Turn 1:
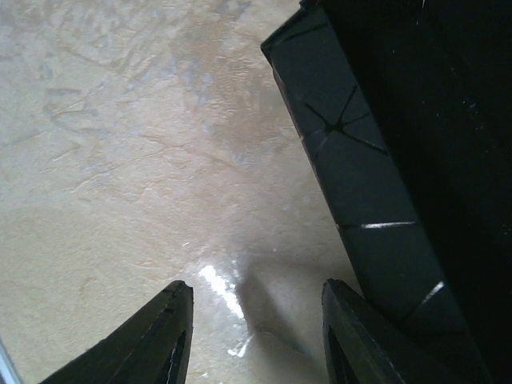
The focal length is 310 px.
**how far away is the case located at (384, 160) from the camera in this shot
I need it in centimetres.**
About 7.4 cm from the camera.

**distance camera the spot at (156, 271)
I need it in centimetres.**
Roughly 12.7 cm from the viewpoint.

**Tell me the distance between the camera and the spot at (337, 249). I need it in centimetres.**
The camera is 10.4 cm from the spot at (337, 249).

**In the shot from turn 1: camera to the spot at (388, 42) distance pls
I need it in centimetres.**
It's about 9.6 cm away.

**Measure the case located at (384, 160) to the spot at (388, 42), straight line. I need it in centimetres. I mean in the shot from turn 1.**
My estimate is 4.6 cm.

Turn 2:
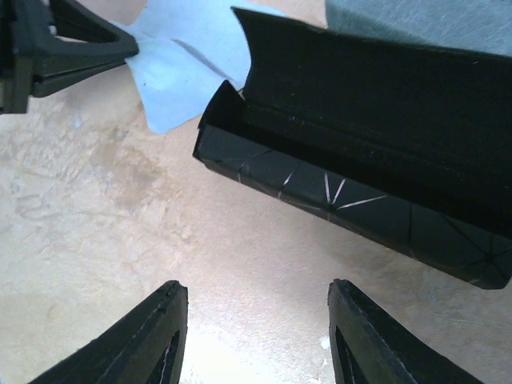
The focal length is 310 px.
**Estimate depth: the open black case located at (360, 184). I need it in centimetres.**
I'd say 14.3 cm.

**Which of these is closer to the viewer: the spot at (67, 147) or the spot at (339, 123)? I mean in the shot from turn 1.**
The nearer one is the spot at (339, 123).

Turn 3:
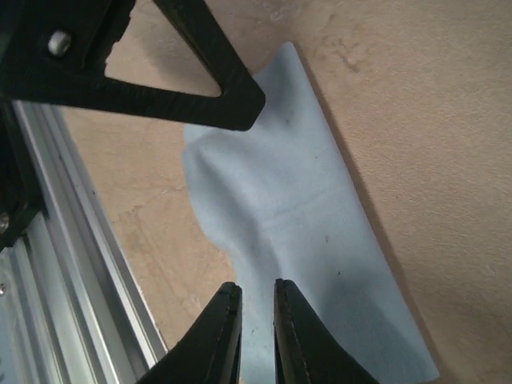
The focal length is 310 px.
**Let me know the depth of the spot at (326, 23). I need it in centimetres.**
It's roughly 13.5 cm from the lens.

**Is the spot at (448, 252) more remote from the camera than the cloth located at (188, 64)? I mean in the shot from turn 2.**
Nope

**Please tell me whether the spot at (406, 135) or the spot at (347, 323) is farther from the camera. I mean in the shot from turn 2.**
I think the spot at (406, 135).

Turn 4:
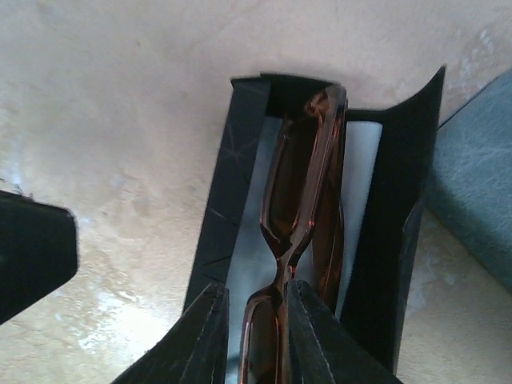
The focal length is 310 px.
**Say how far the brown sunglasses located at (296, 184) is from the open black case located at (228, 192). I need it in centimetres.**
About 2.9 cm.

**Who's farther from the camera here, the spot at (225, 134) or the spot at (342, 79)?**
The spot at (342, 79), by depth.

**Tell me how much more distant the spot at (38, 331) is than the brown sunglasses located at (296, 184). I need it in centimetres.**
Something like 4.7 cm.

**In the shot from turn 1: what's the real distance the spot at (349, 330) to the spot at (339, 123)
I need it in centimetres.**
Approximately 5.0 cm.

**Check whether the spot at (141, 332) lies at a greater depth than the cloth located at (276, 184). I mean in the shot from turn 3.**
Yep

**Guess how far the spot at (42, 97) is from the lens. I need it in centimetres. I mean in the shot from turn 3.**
The camera is 8.4 cm from the spot at (42, 97).

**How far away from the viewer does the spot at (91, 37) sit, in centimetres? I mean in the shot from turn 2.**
Approximately 22.6 cm.

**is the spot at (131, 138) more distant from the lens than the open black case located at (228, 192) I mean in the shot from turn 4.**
Yep

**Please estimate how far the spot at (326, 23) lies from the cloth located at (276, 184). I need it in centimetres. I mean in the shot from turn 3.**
About 7.3 cm apart.

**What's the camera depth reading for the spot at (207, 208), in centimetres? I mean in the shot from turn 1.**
The depth is 12.3 cm.

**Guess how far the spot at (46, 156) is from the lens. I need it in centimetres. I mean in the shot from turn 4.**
I'd say 17.9 cm.

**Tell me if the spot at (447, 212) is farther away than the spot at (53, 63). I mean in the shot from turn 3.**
Yep

